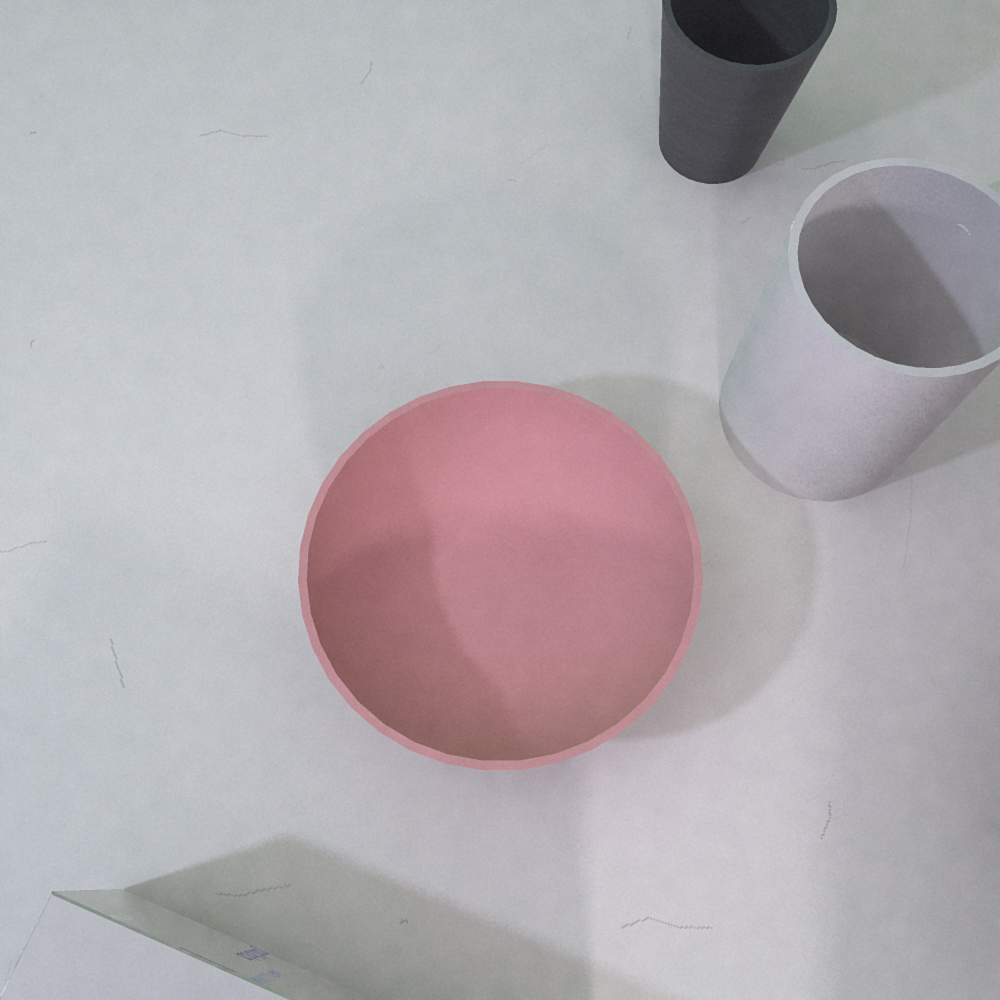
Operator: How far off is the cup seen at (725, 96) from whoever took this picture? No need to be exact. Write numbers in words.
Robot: forty-one centimetres
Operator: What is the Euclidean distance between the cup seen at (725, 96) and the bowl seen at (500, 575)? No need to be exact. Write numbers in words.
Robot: twenty centimetres
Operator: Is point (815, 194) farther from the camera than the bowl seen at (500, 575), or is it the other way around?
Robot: the bowl seen at (500, 575)
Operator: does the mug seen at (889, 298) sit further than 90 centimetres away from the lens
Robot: no
